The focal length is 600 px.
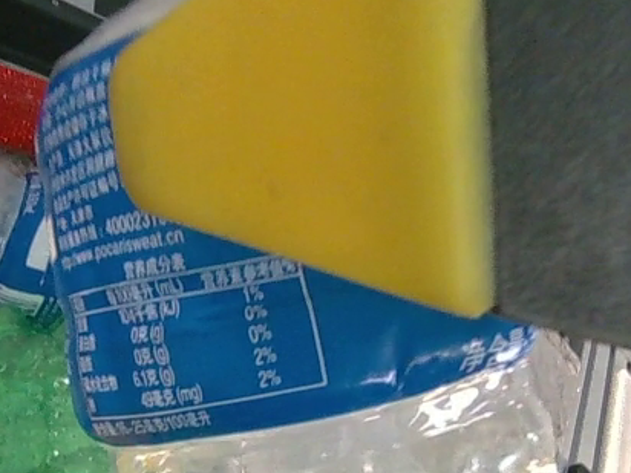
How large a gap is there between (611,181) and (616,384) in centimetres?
66.2

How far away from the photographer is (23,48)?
34.1 centimetres

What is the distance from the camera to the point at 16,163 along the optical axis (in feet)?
1.037

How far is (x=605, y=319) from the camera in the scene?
41 mm

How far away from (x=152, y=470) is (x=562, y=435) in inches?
20.22

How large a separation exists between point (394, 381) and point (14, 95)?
11.44 inches

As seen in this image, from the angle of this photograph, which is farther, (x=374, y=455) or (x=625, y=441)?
(x=625, y=441)

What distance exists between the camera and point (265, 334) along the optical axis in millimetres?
62

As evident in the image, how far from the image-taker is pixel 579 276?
1.60 inches

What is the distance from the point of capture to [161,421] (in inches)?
2.54

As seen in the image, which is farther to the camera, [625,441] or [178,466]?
[625,441]

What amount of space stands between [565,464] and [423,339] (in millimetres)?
502

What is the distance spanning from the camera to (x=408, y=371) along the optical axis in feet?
0.202

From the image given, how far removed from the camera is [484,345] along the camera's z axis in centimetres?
6.2

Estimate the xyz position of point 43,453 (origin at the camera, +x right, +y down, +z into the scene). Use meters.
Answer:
(-0.092, 0.074, 0.200)

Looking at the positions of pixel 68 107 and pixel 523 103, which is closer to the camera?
pixel 523 103

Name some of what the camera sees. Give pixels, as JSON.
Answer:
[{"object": "clear bottle", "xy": [293, 360]}]

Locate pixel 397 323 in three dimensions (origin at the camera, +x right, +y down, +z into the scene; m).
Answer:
(0.008, 0.009, 0.061)
